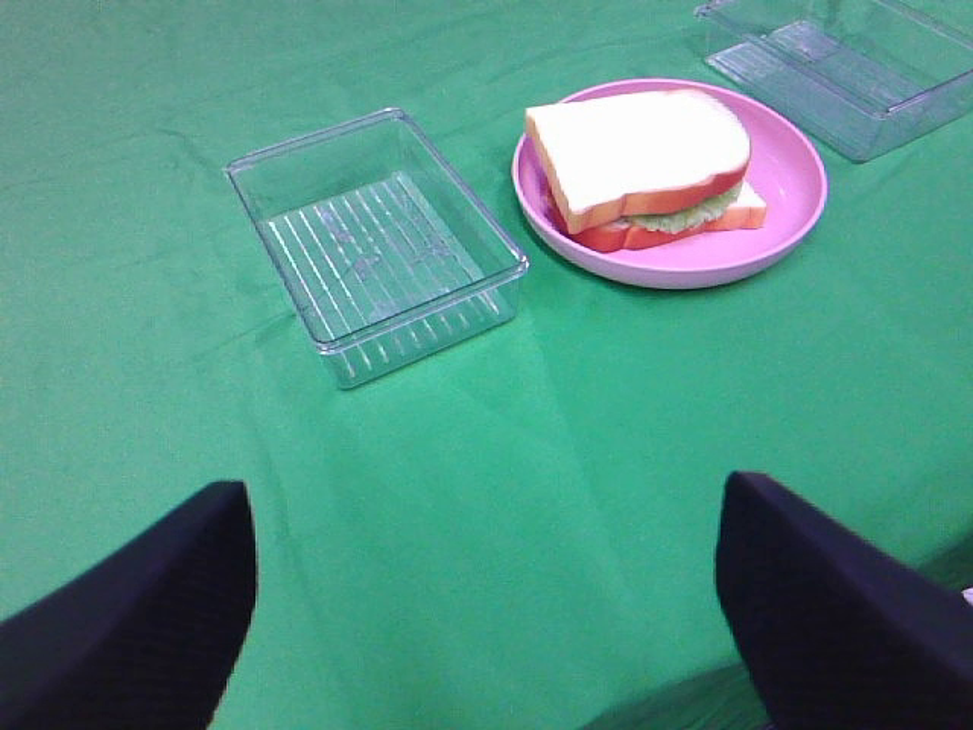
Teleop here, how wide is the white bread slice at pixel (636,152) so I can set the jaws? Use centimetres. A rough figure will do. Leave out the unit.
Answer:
14
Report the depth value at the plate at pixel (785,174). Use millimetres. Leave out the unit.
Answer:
538
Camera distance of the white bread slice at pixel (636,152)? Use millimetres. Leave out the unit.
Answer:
491
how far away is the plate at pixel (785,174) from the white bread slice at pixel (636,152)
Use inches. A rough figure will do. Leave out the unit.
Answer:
5
